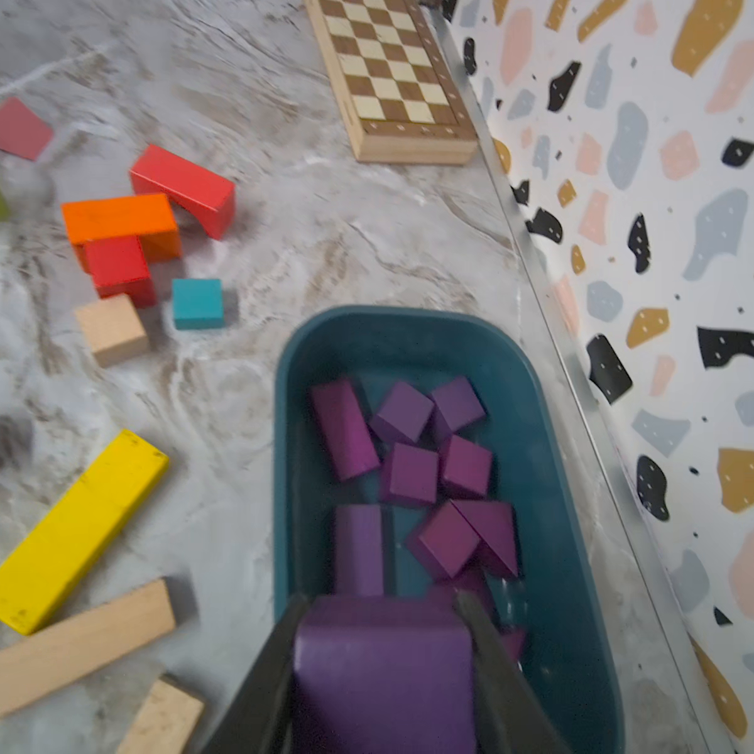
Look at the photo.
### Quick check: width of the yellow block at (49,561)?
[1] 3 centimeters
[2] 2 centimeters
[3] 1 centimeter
[1]

